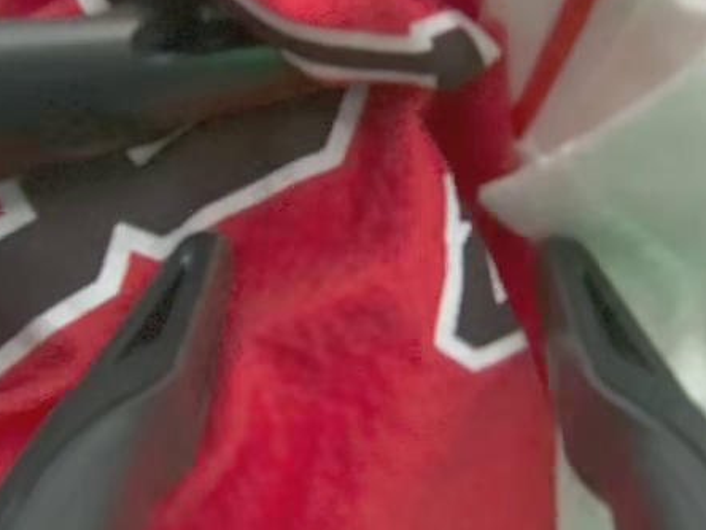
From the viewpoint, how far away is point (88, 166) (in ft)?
0.29

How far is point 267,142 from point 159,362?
0.03 metres

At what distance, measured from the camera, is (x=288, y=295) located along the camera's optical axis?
3.61 inches

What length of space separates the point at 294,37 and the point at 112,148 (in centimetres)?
2.4

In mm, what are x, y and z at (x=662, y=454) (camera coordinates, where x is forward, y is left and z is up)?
(73, -29, -18)

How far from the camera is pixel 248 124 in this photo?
88 mm

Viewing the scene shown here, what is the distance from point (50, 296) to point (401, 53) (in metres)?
0.05

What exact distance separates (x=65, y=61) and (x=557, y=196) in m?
0.05

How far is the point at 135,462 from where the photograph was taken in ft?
0.24

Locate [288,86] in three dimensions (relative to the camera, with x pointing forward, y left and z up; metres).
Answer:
(0.082, 0.007, 0.019)

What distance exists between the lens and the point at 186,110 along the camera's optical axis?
81 mm

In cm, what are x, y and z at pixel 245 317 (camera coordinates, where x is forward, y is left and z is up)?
(9.2, 1.3, -0.6)

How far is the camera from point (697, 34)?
6.1 cm

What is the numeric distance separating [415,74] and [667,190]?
29 mm

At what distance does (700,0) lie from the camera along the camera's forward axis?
0.195ft

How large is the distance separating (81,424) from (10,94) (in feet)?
0.10

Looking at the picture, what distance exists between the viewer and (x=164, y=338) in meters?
0.08

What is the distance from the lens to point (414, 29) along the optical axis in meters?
0.07
